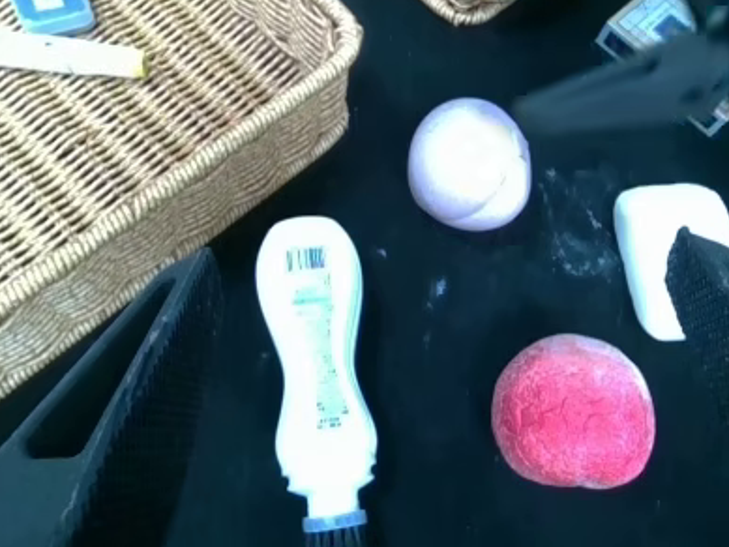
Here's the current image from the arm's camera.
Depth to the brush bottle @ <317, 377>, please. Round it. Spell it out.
Twenty-six centimetres.
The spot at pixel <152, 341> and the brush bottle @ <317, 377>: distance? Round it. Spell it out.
Seventeen centimetres.
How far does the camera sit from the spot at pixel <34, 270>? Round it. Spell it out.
Twenty-three centimetres.
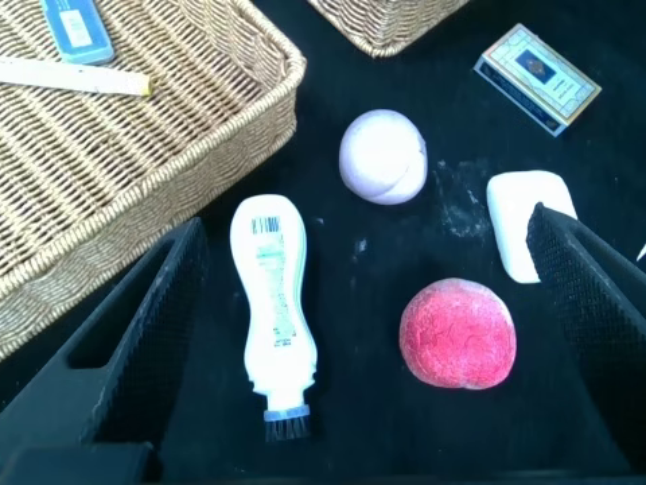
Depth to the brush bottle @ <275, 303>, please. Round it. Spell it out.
Twenty-six centimetres.
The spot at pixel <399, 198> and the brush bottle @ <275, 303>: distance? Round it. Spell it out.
Twelve centimetres.
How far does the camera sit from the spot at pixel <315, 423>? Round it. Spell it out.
Twenty-seven centimetres.
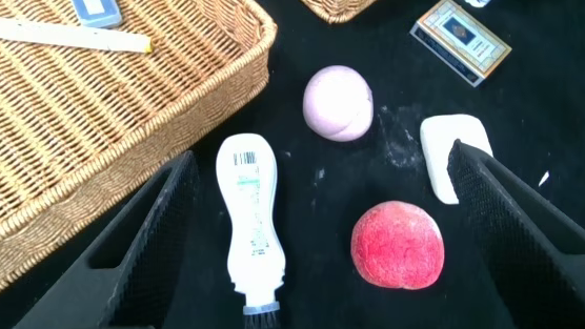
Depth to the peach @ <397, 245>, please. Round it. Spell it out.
Twenty-three centimetres.
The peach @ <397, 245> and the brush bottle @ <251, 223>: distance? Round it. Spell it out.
Ten centimetres.
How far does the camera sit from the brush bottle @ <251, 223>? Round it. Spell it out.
Twenty-five centimetres.
